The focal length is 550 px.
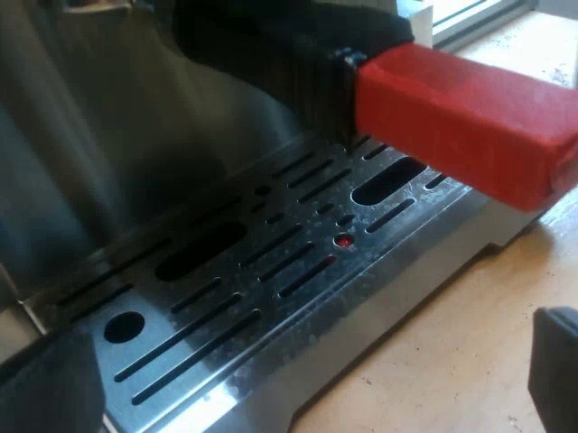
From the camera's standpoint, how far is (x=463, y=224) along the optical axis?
0.291 meters

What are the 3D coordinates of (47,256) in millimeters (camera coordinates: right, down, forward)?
(-124, 13, 274)

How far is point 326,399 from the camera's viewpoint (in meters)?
0.273

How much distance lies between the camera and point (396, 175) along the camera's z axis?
318 millimetres

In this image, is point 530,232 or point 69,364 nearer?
point 69,364

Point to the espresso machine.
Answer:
(108,117)

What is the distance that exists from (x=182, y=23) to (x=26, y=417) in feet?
0.366

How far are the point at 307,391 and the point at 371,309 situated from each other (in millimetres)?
48

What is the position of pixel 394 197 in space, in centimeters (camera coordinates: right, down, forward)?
(5.3, -1.8, 29.9)

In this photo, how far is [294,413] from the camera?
0.270 meters

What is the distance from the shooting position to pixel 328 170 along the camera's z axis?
0.327 meters

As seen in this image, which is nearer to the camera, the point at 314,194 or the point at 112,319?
the point at 112,319

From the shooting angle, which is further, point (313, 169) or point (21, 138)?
point (313, 169)

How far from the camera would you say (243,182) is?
0.332 metres

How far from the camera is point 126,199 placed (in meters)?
0.291

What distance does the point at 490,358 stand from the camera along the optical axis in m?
0.281

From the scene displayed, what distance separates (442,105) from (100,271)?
0.728 feet

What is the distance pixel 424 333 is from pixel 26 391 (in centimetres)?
23.4
